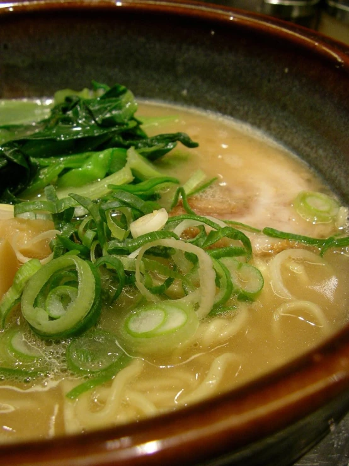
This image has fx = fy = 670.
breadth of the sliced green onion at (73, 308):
0.7 inches
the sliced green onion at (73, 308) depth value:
5.5 inches
